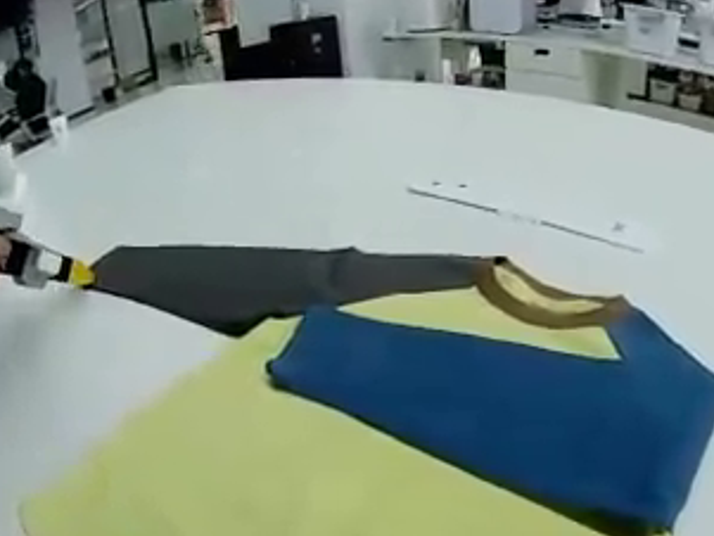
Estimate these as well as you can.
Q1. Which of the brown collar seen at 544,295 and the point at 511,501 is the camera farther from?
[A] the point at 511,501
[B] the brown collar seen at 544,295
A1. B

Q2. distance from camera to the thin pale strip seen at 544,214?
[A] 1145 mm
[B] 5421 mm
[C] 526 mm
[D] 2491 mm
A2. C

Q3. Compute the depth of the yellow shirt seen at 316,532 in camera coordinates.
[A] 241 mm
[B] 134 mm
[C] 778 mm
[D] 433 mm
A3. A

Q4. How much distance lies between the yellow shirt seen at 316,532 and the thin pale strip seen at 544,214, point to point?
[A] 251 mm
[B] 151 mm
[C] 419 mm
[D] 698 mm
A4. C

